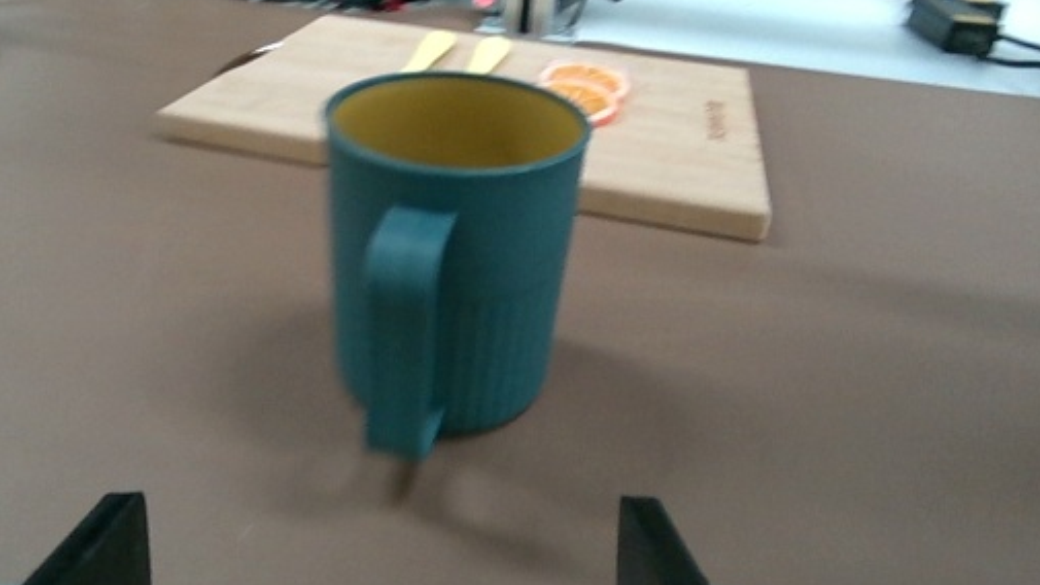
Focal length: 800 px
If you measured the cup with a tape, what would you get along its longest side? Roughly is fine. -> I'd put the cup at 12 cm.
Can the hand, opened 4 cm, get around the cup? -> No
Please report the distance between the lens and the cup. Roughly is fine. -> The cup sits about 24 cm away.
